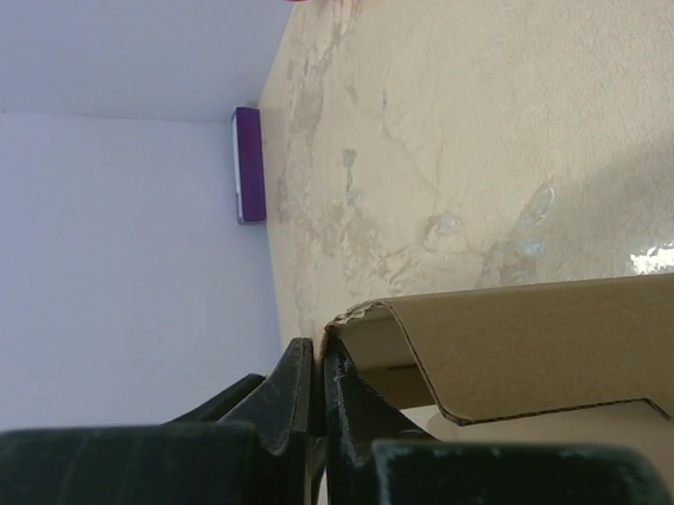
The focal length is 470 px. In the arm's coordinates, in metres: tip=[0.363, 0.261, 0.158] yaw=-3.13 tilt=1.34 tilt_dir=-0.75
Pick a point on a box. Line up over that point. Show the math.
Box: at (584, 360)
Where the gripper would land: (641, 320)
Error right in the picture ≈ 0.054 m, after correcting for the viewing angle (in raw pixels, the point is left of the landing spot)
Error up in the picture ≈ 0.005 m, after correcting for the viewing angle (in raw pixels, the point is below the landing spot)
Picture right, in the arm's axes = (cos(yaw), sin(yaw)) = (cos(-3.13), sin(-3.13)) = (-1.000, -0.012)
Picture up, in the arm's axes = (-sin(yaw), cos(yaw)) = (0.012, -1.000)
Move = error right × picture right + error up × picture up = 0.054 × (-1.000, -0.012) + 0.005 × (0.012, -1.000) = (-0.054, -0.006) m
Goal = tip + move = (0.363, 0.261) + (-0.054, -0.006) = (0.309, 0.255) m
Length of the move = √((-0.054)² + (-0.006)²) = 0.054 m
Lined up before the move (within 0.02 m)? 0.054 ≥ 0.02, so no
